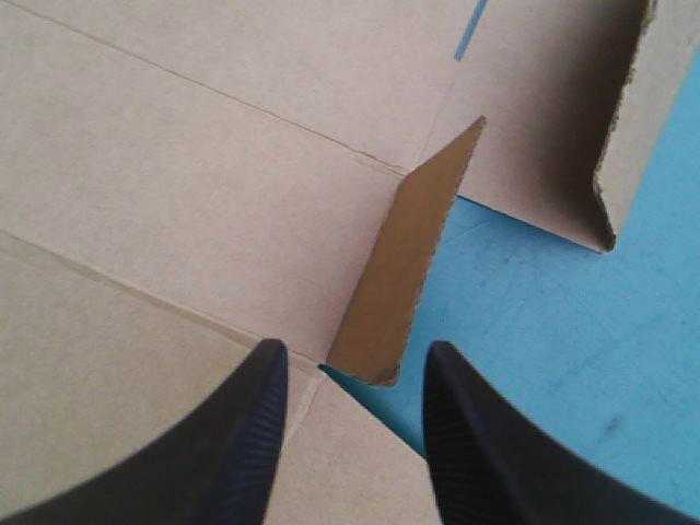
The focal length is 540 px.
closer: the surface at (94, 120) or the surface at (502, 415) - the surface at (502, 415)
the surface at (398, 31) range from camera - 26.6 cm
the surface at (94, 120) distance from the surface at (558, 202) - 22.8 cm
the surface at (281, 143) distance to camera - 26.4 cm
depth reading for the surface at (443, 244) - 26.1 cm
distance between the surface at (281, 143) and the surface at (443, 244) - 9.3 cm
